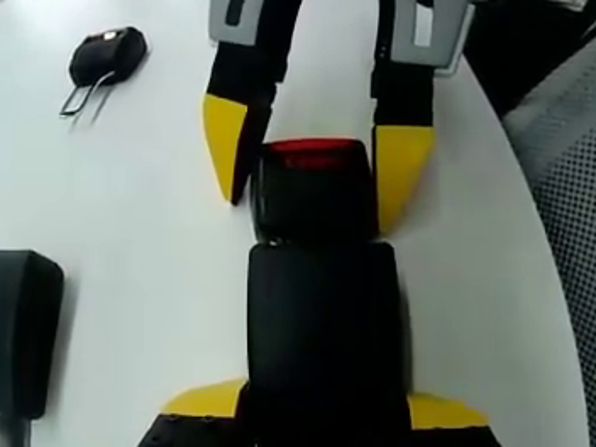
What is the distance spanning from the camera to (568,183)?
160 mm

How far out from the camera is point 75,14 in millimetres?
318

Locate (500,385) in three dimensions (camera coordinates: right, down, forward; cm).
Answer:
(8.3, 6.8, 12.2)

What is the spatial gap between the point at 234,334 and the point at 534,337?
0.433 feet

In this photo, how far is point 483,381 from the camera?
0.405ft

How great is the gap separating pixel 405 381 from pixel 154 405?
10.1cm

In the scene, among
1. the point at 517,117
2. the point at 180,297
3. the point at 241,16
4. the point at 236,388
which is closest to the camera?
the point at 236,388

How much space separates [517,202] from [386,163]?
8.9 cm

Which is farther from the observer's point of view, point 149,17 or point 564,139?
point 149,17

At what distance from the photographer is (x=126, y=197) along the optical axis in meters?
0.175

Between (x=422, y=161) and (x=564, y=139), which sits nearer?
(x=422, y=161)

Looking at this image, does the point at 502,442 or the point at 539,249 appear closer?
the point at 502,442

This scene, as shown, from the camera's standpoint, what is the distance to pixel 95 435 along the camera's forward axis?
0.115 metres

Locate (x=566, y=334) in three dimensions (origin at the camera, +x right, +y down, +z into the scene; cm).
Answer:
(12.6, 5.3, 12.9)

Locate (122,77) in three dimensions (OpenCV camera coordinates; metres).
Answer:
(-0.130, -0.106, 0.225)

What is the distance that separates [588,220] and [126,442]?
0.807 ft

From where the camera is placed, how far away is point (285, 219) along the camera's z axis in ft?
0.468

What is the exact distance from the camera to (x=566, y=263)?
0.520 feet

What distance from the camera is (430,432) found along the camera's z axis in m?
0.077

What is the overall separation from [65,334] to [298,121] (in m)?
0.167

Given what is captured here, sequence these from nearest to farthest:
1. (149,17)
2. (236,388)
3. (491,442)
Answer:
(491,442)
(236,388)
(149,17)

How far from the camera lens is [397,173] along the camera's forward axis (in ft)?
0.446

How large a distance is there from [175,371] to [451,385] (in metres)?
0.111
